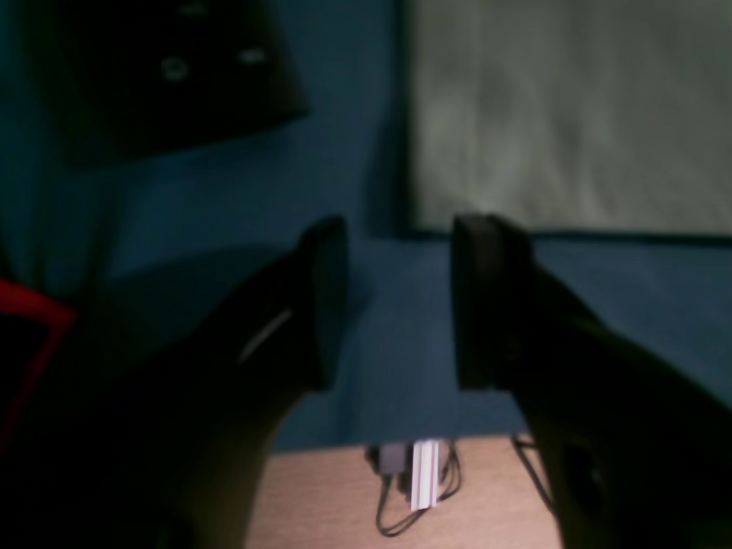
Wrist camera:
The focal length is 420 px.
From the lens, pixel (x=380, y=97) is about five inches away.
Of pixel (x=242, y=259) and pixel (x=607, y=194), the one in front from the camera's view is pixel (x=242, y=259).
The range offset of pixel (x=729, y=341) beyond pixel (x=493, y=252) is three inches.
